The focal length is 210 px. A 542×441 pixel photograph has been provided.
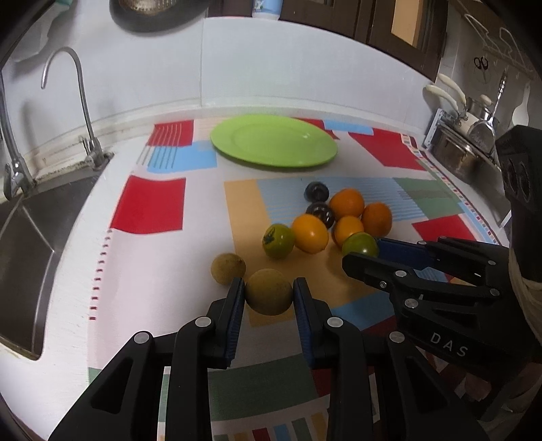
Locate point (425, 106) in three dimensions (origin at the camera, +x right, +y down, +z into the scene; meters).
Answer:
(0.510, -0.402, 0.441)

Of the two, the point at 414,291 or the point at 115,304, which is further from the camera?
the point at 115,304

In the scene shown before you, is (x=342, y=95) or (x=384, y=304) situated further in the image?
(x=342, y=95)

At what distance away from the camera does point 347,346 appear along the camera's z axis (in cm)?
6.1

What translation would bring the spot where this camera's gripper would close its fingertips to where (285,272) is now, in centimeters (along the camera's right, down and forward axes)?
(1.4, 0.1, 4.6)

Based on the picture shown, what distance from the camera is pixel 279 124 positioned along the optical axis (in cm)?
38.5

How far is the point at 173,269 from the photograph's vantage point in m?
0.17

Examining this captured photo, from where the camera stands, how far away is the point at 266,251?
0.579ft

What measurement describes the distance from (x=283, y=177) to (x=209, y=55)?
0.30m

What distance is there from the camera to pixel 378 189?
28.7cm

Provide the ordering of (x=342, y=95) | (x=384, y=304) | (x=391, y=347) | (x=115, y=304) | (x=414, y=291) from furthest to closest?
1. (x=342, y=95)
2. (x=384, y=304)
3. (x=115, y=304)
4. (x=414, y=291)
5. (x=391, y=347)

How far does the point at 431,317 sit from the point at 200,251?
7.03 inches

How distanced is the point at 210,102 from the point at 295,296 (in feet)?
1.38

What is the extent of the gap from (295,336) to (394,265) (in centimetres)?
8.7

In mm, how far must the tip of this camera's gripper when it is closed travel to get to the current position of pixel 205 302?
57

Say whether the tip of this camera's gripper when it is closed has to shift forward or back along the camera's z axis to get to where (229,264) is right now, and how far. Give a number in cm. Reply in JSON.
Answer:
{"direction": "forward", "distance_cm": 1.9}

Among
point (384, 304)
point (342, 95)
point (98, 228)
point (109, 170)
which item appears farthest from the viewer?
point (342, 95)

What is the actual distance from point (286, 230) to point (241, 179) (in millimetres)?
119

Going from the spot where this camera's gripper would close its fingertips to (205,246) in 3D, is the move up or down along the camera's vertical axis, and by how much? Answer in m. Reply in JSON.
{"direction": "up", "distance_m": 0.020}

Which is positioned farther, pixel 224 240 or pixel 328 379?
pixel 224 240

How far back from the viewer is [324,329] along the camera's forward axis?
7.3 cm

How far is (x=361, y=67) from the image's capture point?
0.35 m

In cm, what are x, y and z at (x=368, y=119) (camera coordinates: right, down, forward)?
(26.7, -29.4, 45.3)

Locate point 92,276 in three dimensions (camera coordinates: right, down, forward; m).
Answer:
(-0.158, 0.041, 0.133)

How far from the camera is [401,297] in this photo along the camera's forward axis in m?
0.09

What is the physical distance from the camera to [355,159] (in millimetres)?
346

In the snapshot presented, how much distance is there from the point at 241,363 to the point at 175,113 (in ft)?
1.43
